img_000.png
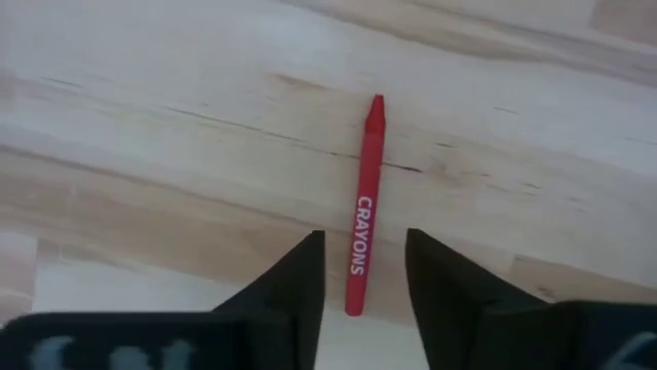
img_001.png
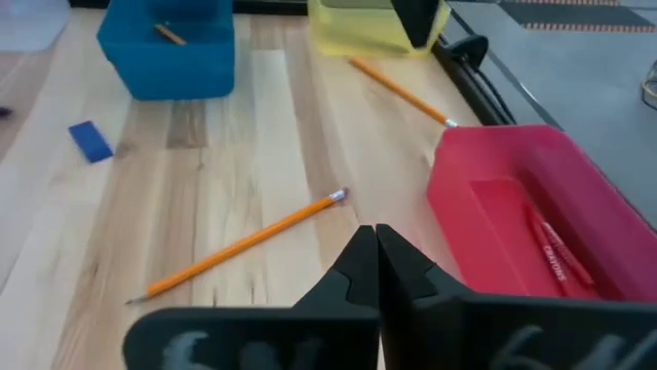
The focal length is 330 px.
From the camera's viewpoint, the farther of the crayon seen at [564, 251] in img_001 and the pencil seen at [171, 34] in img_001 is the pencil.
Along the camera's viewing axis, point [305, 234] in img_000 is 14 cm out.
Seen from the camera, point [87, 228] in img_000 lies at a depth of 14 cm.
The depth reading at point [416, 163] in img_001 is 35 cm.
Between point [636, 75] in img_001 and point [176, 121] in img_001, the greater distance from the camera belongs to point [636, 75] in img_001.
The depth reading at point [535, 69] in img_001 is 224 cm.
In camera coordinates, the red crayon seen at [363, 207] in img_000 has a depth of 13 cm.
